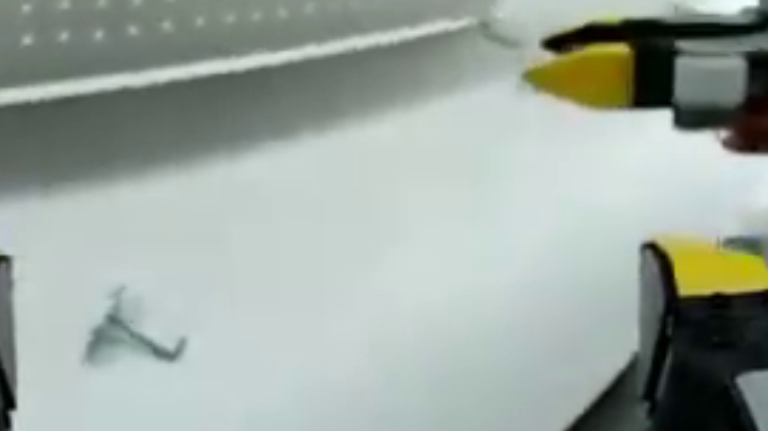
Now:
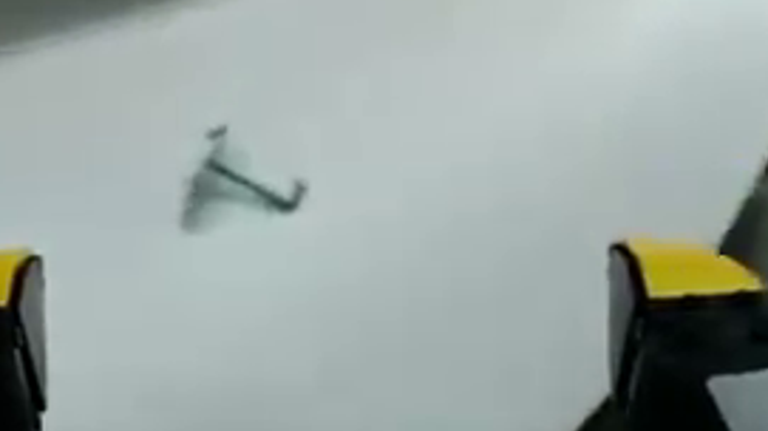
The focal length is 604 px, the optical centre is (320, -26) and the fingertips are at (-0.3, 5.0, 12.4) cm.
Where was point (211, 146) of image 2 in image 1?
[111, 302]
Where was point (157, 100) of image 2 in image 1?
[78, 260]
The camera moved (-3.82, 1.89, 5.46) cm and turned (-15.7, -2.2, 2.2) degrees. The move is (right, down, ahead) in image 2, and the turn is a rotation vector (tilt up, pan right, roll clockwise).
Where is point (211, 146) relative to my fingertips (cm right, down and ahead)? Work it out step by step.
In image 1: (111, 302)
Lens distortion: too large to triangulate
Estimated depth ≈ 24.4 cm
Right of the camera ≈ -4.6 cm
Down from the camera ≈ 7.3 cm
Offset = (right, down, depth) - fingertips = (-4.6, 7.3, 24.4) - (-0.3, 5.0, 12.4) = (-4.3, 2.3, 12.0) cm
Between the fingers? no
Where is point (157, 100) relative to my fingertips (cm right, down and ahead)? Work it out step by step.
In image 1: (78, 260)
Lens distortion: too large to triangulate
Estimated depth ≈ 25.6 cm
Right of the camera ≈ -7.2 cm
Down from the camera ≈ 5.6 cm
Offset = (right, down, depth) - fingertips = (-7.2, 5.6, 25.6) - (-0.3, 5.0, 12.4) = (-6.9, 0.6, 13.2) cm
Between the fingers? no
